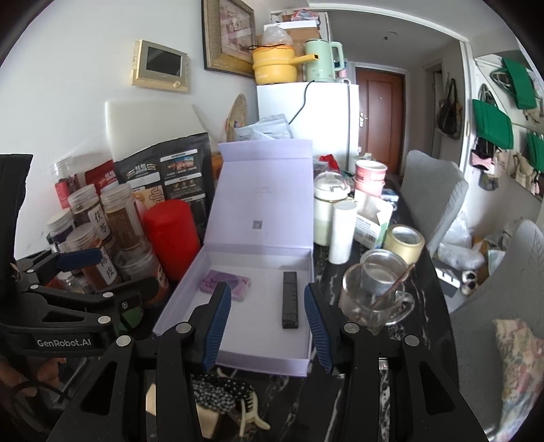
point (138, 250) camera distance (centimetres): 31.2
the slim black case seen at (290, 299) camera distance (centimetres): 33.4
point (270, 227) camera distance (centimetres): 41.4
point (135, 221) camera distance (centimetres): 29.7
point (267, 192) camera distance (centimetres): 44.5
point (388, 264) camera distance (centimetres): 37.1
